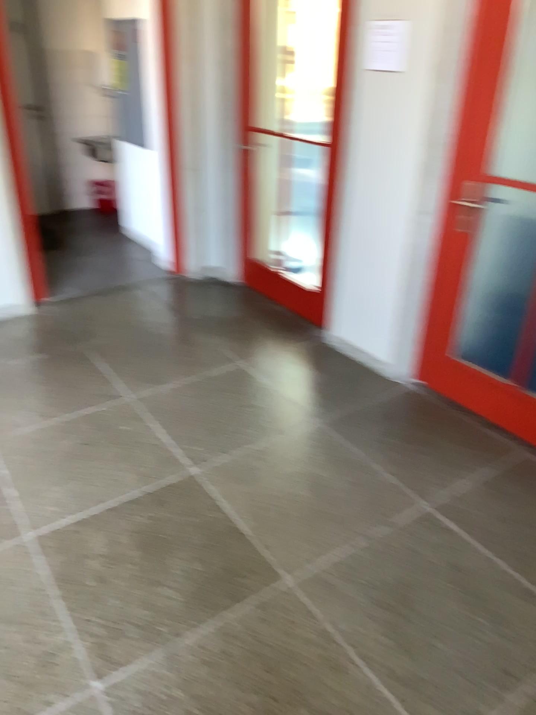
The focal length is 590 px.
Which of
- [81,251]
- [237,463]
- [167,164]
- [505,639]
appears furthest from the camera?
[81,251]

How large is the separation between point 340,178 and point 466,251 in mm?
815

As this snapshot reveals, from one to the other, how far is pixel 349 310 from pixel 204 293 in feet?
4.11

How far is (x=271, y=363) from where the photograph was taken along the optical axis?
335 centimetres

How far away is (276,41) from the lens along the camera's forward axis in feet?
12.2

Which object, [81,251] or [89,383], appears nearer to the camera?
[89,383]

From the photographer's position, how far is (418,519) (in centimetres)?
226

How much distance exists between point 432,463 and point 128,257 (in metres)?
3.11

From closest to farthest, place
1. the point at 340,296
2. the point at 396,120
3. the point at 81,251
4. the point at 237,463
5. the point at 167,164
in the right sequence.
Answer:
the point at 237,463
the point at 396,120
the point at 340,296
the point at 167,164
the point at 81,251

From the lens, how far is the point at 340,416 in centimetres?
288

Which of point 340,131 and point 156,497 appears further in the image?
point 340,131

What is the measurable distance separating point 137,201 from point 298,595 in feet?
11.2

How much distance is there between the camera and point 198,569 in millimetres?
2027

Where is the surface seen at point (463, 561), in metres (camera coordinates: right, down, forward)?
(0.69, 0.74, 2.08)

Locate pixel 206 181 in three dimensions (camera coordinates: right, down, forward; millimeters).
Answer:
(-441, -1229, 4340)

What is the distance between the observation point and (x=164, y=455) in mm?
2588

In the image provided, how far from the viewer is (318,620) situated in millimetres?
1856

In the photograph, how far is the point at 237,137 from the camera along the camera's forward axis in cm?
416

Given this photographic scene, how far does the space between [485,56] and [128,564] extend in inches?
96.3

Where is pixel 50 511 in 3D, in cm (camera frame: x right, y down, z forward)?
(-82, 61, 226)

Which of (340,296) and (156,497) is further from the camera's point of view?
(340,296)

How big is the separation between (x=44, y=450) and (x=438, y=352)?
6.28 feet

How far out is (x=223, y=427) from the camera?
279cm
